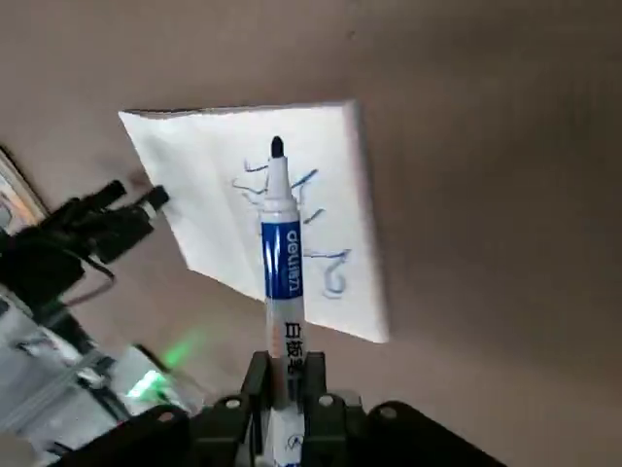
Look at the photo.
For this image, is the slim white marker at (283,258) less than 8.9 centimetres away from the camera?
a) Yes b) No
b) No

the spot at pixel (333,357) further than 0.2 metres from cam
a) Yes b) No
a) Yes

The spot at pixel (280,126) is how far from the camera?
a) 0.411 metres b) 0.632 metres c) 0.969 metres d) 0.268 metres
d) 0.268 metres

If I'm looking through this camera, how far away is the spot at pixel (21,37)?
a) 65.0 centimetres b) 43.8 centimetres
b) 43.8 centimetres

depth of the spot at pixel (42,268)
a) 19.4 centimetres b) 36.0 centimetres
b) 36.0 centimetres

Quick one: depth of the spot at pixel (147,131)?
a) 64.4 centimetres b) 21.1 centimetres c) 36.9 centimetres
c) 36.9 centimetres

